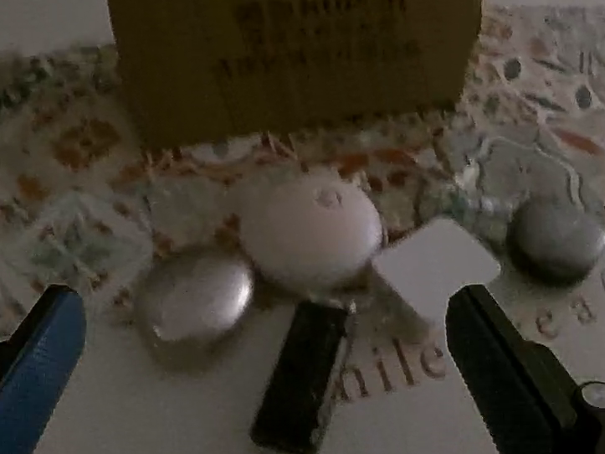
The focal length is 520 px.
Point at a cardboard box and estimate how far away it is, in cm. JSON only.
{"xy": [296, 2], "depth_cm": 27.4}
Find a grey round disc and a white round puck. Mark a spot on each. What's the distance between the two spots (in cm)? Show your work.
Grey round disc: pixel (559, 250), depth ≈ 22.4 cm
White round puck: pixel (312, 235), depth ≈ 23.4 cm
Difference across the image ≈ 12.6 cm
Depth difference = 23.4 - 22.4 = 1.0 cm
Total distance = √(difference across the image² + depth difference²) = √(12.6² + 1.0²) = 12.6 cm
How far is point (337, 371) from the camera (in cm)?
19.2
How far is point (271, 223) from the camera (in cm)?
24.2
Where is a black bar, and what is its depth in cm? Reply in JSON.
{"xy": [304, 378], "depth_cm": 18.6}
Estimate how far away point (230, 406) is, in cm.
20.1
